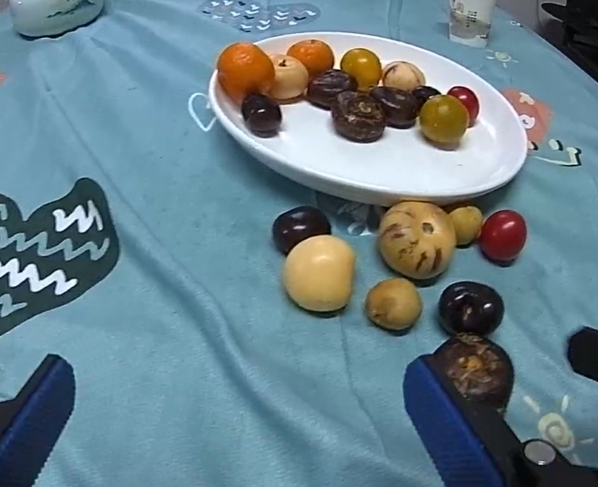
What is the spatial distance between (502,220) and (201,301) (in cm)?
18.2

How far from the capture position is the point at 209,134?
335 mm

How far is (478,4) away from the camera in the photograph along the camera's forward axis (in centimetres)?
48.6

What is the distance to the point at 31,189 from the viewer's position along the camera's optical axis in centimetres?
27.5

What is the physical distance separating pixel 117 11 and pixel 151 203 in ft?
1.426

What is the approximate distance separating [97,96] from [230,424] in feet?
1.064

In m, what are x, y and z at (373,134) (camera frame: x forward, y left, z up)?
(0.329, -0.057, 0.080)

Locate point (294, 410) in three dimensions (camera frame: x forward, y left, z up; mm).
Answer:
(186, 0, -72)

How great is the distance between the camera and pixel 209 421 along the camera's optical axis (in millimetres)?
183

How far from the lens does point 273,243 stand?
262mm

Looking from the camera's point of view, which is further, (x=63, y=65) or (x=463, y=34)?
(x=463, y=34)

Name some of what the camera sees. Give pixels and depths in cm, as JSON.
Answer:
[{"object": "cloth", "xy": [164, 282], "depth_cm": 23.0}]

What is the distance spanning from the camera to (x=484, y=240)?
263 millimetres

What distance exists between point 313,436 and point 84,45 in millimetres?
492

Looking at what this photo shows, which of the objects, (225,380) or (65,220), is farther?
(65,220)

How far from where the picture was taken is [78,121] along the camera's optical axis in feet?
1.103

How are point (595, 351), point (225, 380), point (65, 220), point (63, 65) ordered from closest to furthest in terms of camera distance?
point (595, 351), point (225, 380), point (65, 220), point (63, 65)

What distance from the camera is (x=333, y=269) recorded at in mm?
219
